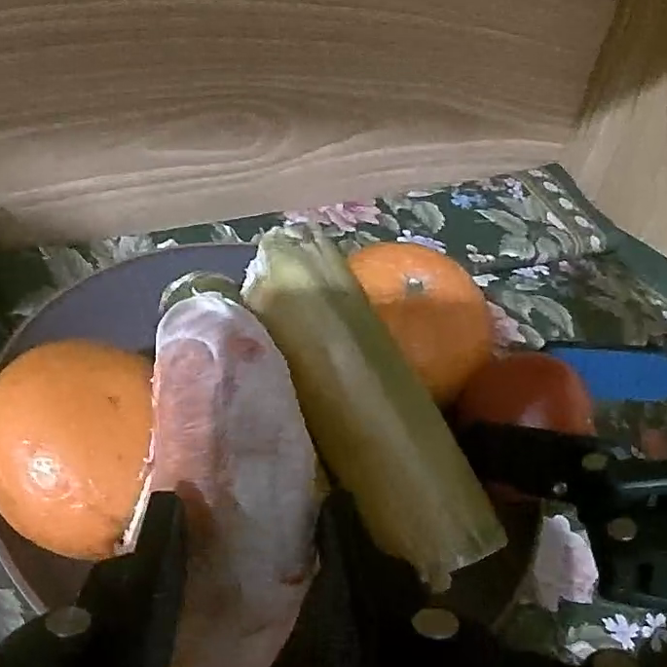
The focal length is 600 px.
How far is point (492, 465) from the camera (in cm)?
16.3
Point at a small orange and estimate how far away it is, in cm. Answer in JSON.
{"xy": [431, 307], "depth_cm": 19.3}
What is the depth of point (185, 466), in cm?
13.1
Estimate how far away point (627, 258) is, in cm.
36.7
